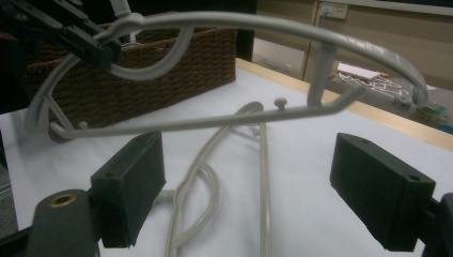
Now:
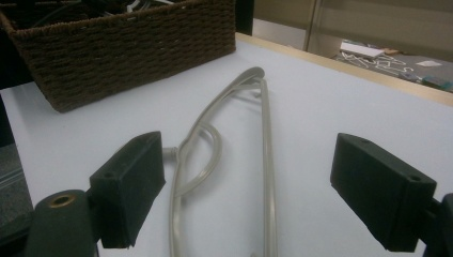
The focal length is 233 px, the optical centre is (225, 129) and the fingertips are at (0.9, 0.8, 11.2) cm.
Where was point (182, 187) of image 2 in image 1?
[178, 237]
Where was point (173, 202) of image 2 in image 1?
[168, 253]
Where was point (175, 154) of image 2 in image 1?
[172, 198]
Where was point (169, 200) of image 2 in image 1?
[164, 251]
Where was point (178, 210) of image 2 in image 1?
out of view
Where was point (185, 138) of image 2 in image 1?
[182, 180]
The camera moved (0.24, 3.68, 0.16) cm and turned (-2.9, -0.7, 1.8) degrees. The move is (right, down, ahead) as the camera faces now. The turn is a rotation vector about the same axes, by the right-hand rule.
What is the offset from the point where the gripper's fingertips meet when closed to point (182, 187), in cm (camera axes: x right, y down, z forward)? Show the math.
Match in image 1: (178, 237)
Lens distortion: small
Without the rotation = (178, 237) rotated by (2.9, 0.7, -1.8) degrees = (185, 224)
Shift in y = 224 - 187 = 37 px
Pixels from centre = 224 - 129 = 95 px
Depth = (focal length * move down - pixels from centre * move ahead) / shift = (233 * 3.68 - 95 * 0.16) / 37 = (857.44 - 15.2) / 37 = 842.24 / 37 = 22.8 cm
Right of the camera = (x - centre x) * depth / focal length = (182 - 225) * 22.8 / 233 = -4.2 cm
Down from the camera = (y - centre y) * depth / focal length = (187 - 129) * 22.8 / 233 = 5.7 cm
From the fingertips = (right, down, depth) - fingertips = (-4.2, 5.7, 22.8) - (0.9, 0.8, 11.2) = (-5.1, 4.9, 11.6) cm
Between the fingers? no
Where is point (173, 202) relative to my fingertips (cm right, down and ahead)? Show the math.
Match in image 1: (168, 253)
Lens distortion: small
Without the rotation = (168, 253) rotated by (2.9, 0.7, -1.8) degrees = (176, 240)
Shift in y = 240 - 202 = 38 px
Pixels from centre = 240 - 129 = 111 px
Depth = (focal length * move down - pixels from centre * move ahead) / shift = (233 * 3.68 - 111 * 0.16) / 38 = (857.44 - 17.76) / 38 = 839.68 / 38 = 22.1 cm
Right of the camera = (x - centre x) * depth / focal length = (173 - 225) * 22.1 / 233 = -4.9 cm
Down from the camera = (y - centre y) * depth / focal length = (202 - 129) * 22.1 / 233 = 6.9 cm
From the fingertips = (right, down, depth) - fingertips = (-4.9, 6.9, 22.1) - (0.9, 0.8, 11.2) = (-5.8, 6.1, 10.9) cm
Between the fingers? no
